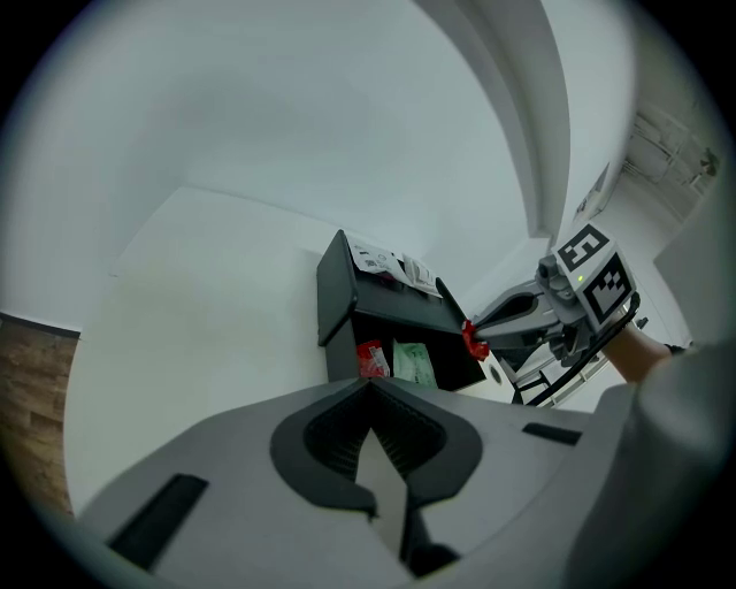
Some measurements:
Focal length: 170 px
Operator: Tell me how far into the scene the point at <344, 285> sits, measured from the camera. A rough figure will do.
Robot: roughly 18 centimetres
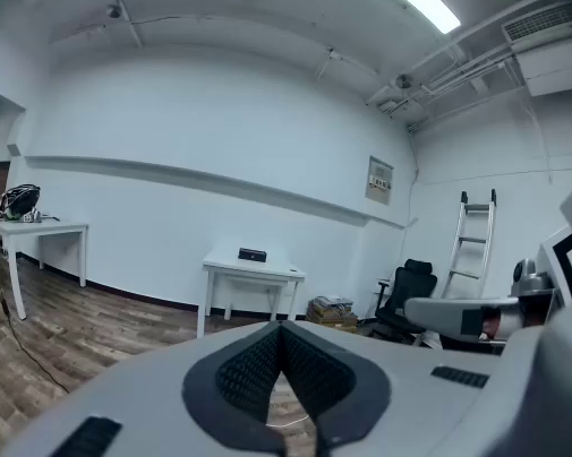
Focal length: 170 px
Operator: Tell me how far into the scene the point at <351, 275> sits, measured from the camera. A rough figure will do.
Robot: roughly 223 centimetres
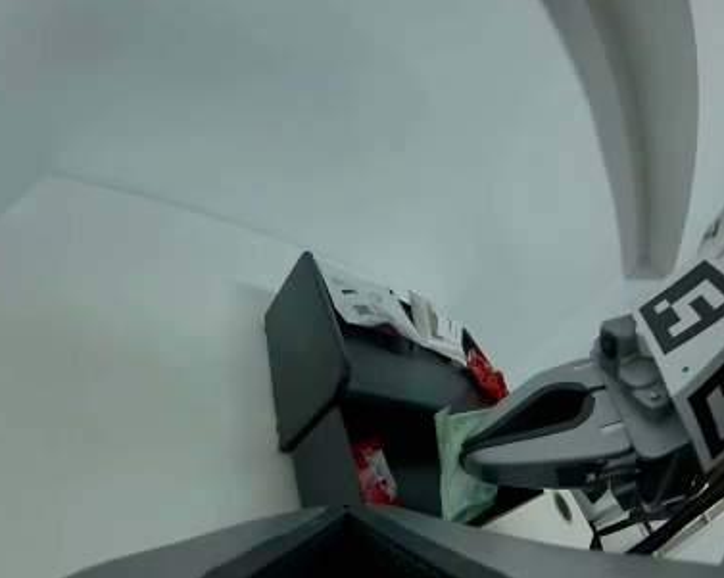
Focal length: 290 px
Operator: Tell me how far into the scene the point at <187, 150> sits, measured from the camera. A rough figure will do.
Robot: roughly 33 centimetres
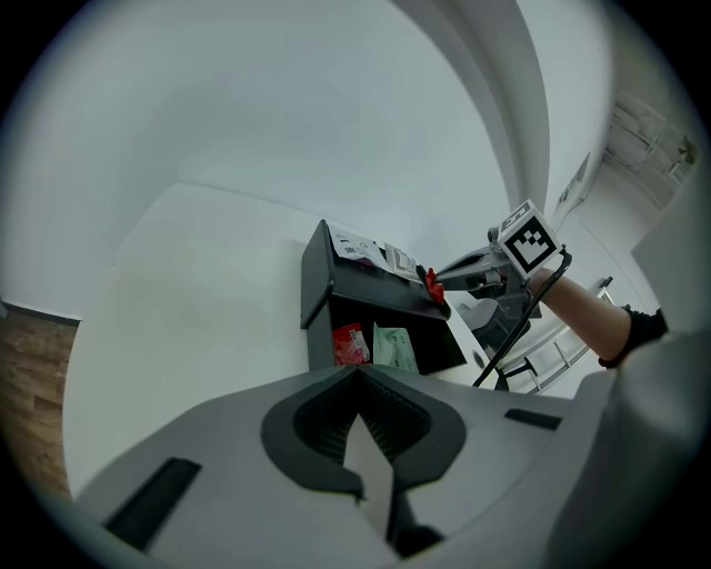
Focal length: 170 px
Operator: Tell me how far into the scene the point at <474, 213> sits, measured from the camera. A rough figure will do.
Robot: roughly 72 centimetres
